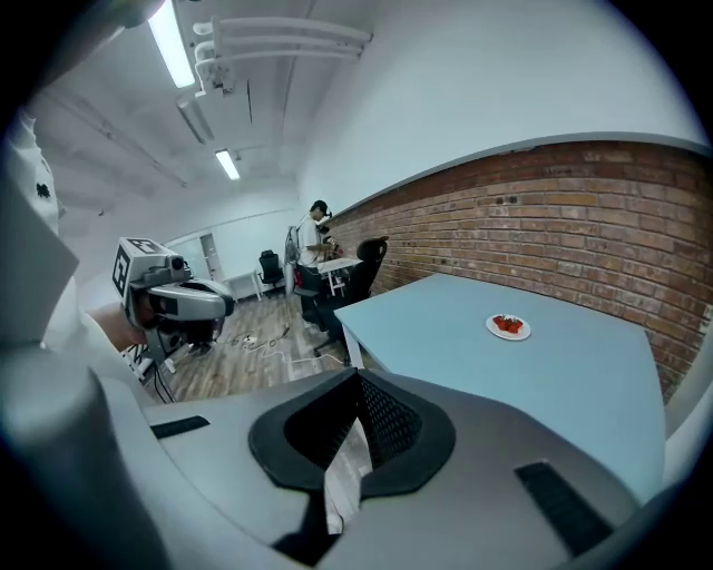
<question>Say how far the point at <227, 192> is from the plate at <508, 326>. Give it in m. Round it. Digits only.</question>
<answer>4.99</answer>
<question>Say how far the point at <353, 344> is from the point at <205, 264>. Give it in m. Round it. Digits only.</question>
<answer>4.55</answer>
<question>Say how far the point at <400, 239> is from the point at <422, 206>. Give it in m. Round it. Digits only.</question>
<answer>0.37</answer>
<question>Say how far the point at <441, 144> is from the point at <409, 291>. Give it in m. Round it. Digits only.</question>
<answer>0.82</answer>
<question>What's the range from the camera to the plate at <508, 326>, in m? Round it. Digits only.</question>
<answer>0.43</answer>
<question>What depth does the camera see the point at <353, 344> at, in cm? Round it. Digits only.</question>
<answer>88</answer>
